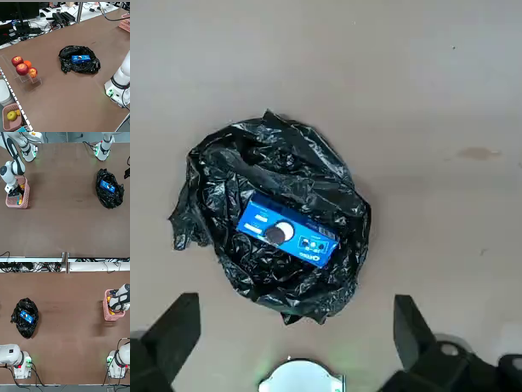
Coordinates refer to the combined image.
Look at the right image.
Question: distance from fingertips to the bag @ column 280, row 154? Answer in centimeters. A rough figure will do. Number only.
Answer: 38

